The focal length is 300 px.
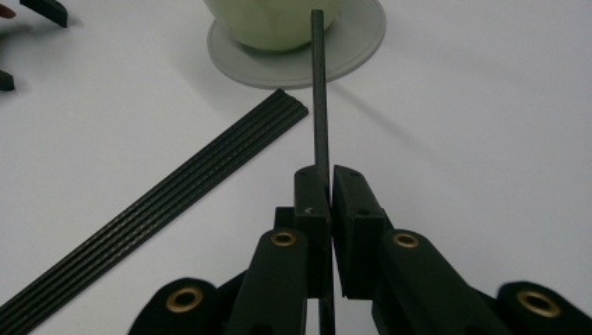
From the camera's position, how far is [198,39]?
285 mm

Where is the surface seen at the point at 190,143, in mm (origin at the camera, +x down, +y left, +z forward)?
(-18, 76, 219)

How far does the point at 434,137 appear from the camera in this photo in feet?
0.651

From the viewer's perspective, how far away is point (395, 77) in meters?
0.230

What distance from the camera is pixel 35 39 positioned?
0.320m

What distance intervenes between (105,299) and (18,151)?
0.511 feet

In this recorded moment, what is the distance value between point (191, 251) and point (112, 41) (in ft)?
0.812

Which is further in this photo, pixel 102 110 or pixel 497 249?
pixel 102 110

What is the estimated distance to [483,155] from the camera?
18.7 centimetres

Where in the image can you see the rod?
[320,90]

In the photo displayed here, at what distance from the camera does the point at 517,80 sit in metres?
0.215

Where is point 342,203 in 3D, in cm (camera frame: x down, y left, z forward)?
(1.0, -1.3, 8.2)

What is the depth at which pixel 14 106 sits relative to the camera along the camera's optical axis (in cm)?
26.6

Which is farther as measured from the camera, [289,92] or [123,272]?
[289,92]

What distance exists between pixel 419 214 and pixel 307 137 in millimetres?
87

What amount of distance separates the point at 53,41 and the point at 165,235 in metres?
0.278

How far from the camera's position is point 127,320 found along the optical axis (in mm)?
161

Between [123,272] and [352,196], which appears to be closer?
[352,196]
